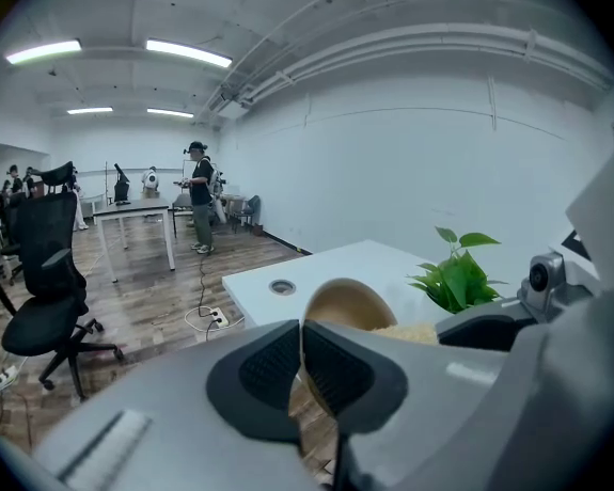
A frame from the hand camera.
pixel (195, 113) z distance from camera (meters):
3.06
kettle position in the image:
No kettle visible.
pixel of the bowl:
(350, 302)
